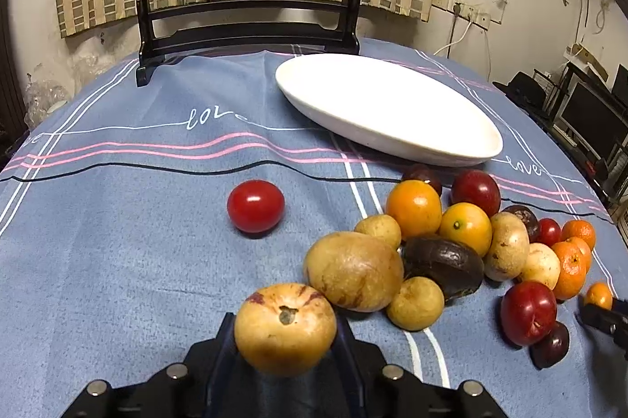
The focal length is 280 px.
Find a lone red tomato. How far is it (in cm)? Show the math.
Position in the image: (255, 205)
Endpoints: (226, 207), (284, 207)
Size in pixels = 284 − 226 = 58 px
Actual size ≈ 3.2 cm
Depth = focal length × actual size / size in pixels = 280 × 3.2 / 58 = 15.4 cm
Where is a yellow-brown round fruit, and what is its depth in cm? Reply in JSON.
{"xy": [284, 328], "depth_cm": 9.8}
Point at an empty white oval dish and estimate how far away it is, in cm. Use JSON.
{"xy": [387, 105], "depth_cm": 27.1}
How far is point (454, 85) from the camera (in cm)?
36.5
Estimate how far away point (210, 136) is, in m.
0.211
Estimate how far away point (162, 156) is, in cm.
19.7
